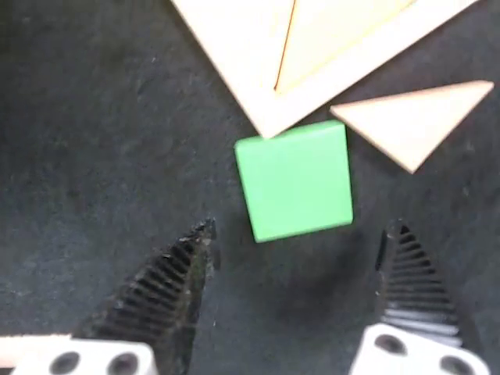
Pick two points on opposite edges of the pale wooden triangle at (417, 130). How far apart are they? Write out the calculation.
Actual size ≈ 2.4 cm
Opposite edges: (411, 92), (423, 160)
Apparent size = √((423 − 411)² + (160 − 92)²) = 69 px
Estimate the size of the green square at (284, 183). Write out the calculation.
Actual size ≈ 3.8 cm
Opposite edges: (244, 192), (349, 170)
Apparent size = √((349 − 244)² + (192 − 170)²) = 107 px
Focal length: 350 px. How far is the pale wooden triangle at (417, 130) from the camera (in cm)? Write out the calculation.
Distance = focal length × actual size / apparent size = 350 × 2.4 / 69 = 12.2 cm
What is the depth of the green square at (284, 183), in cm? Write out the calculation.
Distance = focal length × actual size / apparent size = 350 × 3.8 / 107 = 12.4 cm
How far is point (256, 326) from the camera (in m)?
0.163
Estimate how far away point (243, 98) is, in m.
0.118
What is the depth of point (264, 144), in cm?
12.0
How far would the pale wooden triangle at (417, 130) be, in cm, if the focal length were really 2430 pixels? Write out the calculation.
Distance = focal length × actual size / apparent size = 2430 × 2.4 / 69 = 84.5 cm
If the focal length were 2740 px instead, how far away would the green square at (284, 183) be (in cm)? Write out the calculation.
Distance = focal length × actual size / apparent size = 2740 × 3.8 / 107 = 97.3 cm
